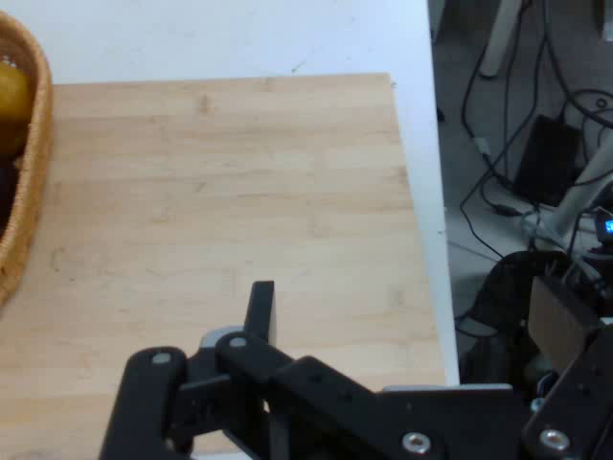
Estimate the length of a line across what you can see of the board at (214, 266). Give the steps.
Physical size ≈ 33.0 cm
Opposite edges: (24, 273), (423, 260)
Size in pixels = √((423 − 24)² + (273 − 260)²) = 399 px
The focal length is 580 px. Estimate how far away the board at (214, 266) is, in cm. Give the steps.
Depth = focal length × physical size ÷ size in pixels = 580 × 33.0 ÷ 399 = 48.0 cm
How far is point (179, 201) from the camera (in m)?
0.515
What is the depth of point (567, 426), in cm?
9.7
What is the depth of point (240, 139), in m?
0.551
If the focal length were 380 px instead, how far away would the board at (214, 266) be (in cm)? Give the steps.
Depth = focal length × physical size ÷ size in pixels = 380 × 33.0 ÷ 399 = 31.4 cm
